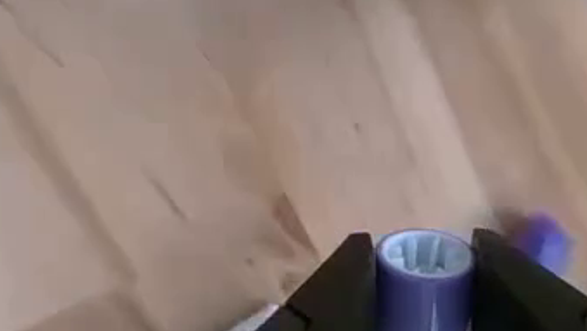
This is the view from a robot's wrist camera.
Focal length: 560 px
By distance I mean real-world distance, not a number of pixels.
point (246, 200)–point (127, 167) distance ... 0.030 m.
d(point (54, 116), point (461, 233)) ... 0.102 m.
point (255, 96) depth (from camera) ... 0.134 m.
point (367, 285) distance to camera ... 0.082 m.
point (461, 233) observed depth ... 0.137 m.
